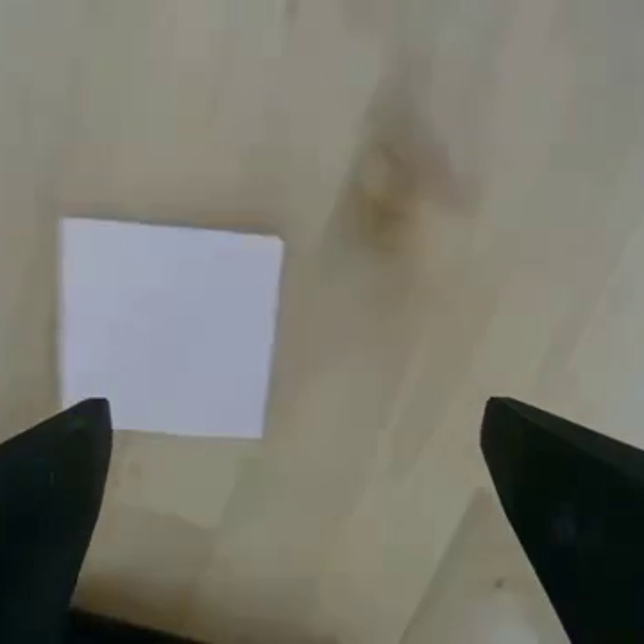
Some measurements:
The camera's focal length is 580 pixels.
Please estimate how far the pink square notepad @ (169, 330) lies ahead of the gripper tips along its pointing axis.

102 mm.

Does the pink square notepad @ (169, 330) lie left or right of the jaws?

Left.

